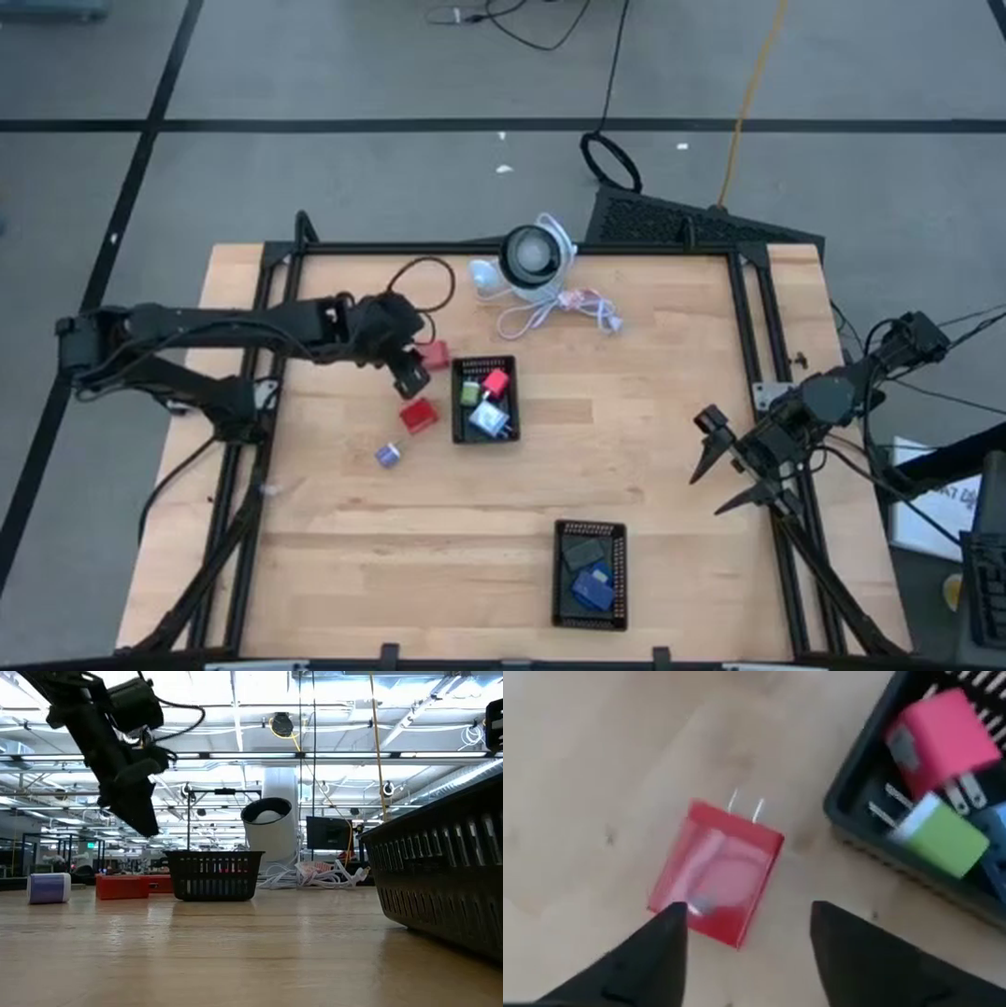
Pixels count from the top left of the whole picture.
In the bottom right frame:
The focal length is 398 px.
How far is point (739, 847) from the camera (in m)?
0.18
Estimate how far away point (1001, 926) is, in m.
0.18
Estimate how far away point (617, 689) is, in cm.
22.9
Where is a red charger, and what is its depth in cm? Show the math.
Position in the image: (716, 871)
Endpoints: (693, 928), (740, 815)
Size in pixels = √((740 − 693)² + (928 − 815)²) = 122 px
Physical size ≈ 5.5 cm
Depth = focal length × physical size ÷ size in pixels = 398 × 5.5 ÷ 122 = 17.9 cm
